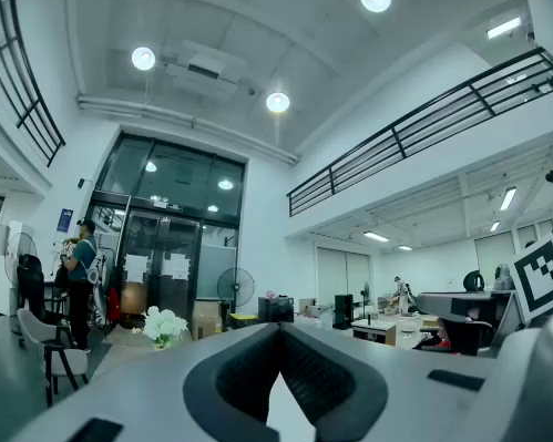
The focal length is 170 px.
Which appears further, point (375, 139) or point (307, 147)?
point (307, 147)

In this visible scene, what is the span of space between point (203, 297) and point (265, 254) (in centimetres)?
197.6

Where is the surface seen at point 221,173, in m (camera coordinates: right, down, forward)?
(-1.683, -1.478, 4.988)

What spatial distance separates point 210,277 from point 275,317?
1.893 metres

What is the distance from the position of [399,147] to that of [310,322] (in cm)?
417.3

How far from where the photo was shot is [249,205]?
4770 millimetres

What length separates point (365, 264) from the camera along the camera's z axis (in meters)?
7.102

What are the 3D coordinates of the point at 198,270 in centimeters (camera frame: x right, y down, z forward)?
(-191.5, 119.4, 379.1)

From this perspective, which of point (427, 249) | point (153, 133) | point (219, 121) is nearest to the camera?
point (153, 133)

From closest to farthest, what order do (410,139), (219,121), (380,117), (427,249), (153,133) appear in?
(410,139) < (380,117) < (153,133) < (219,121) < (427,249)

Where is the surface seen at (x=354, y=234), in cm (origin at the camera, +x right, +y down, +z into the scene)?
(254.6, 40.0, 520.4)

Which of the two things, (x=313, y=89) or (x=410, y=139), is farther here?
(x=313, y=89)

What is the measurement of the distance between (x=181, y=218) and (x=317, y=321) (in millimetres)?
4231

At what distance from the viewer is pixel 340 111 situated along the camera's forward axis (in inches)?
163.44

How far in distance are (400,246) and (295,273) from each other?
467.8 centimetres

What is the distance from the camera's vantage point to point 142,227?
11.118ft

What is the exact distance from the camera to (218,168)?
4.989 m

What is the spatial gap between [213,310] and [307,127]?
5.831 meters

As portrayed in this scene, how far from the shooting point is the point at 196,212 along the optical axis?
13.607 feet

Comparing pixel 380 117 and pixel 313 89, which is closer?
pixel 380 117

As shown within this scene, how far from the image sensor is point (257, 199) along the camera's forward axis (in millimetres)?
4949

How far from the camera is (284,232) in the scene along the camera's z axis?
16.720 ft

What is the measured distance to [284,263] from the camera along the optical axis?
4778mm
